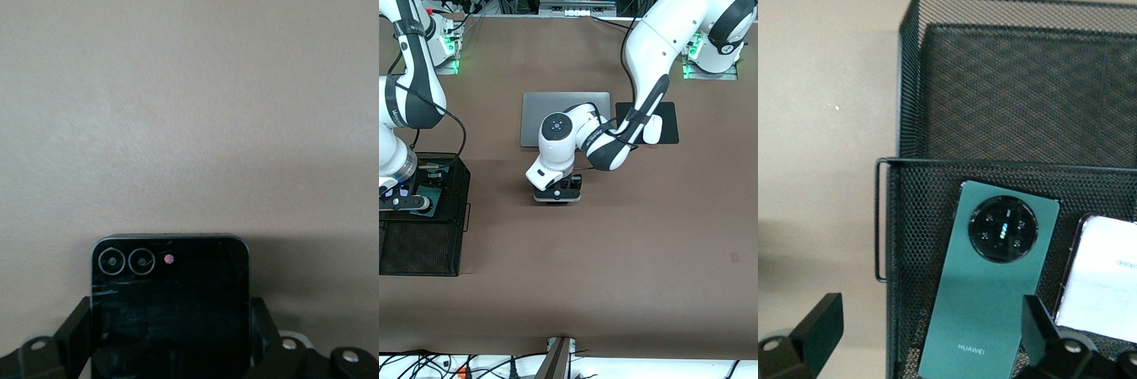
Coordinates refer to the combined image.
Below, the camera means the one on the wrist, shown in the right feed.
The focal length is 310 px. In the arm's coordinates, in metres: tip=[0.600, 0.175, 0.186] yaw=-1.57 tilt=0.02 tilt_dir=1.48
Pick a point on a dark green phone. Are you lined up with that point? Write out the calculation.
Dark green phone: at (985, 293)
Where the gripper would land: (940, 268)
Error right in the image ≈ 0.032 m
Error up in the image ≈ -0.020 m
Image right, in the arm's axes = (cos(yaw), sin(yaw)) = (cos(-1.57), sin(-1.57)) = (0.001, -1.000)
Image up, in the arm's axes = (-sin(yaw), cos(yaw)) = (1.000, 0.001)
Move = error right * image right + error up * image up = 0.032 * (0.001, -1.000) + (-0.020) * (1.000, 0.001) = (-0.020, -0.032) m
New position = tip + move = (0.600, 0.175) + (-0.020, -0.032) = (0.580, 0.143) m
Length of the move = sqrt((-0.020)^2 + (-0.032)^2) = 0.038 m
Lined up (within 0.02 m)? 0.038 >= 0.02, so no
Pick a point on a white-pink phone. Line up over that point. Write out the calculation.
White-pink phone: at (1123, 279)
Where the gripper would land: (940, 268)
Error right in the image ≈ 0.127 m
Error up in the image ≈ -0.008 m
Image right, in the arm's axes = (cos(yaw), sin(yaw)) = (cos(-1.57), sin(-1.57)) = (0.001, -1.000)
Image up, in the arm's axes = (-sin(yaw), cos(yaw)) = (1.000, 0.001)
Move = error right * image right + error up * image up = 0.127 * (0.001, -1.000) + (-0.008) * (1.000, 0.001) = (-0.008, -0.127) m
New position = tip + move = (0.600, 0.175) + (-0.008, -0.127) = (0.592, 0.048) m
Length of the move = sqrt((-0.008)^2 + (-0.127)^2) = 0.127 m
Lined up before the move (within 0.02 m)? 0.127 >= 0.02, so no
